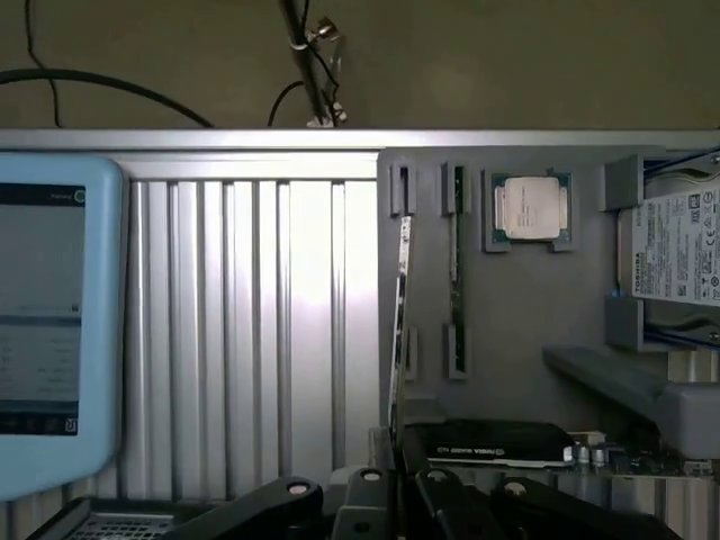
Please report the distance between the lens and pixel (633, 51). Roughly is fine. 119 centimeters
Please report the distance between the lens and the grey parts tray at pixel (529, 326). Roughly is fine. 31 centimeters
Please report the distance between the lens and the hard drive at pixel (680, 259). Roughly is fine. 24 centimeters
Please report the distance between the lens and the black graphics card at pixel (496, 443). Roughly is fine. 24 centimeters
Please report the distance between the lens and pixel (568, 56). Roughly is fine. 119 centimeters
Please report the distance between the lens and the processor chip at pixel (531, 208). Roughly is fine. 30 centimeters
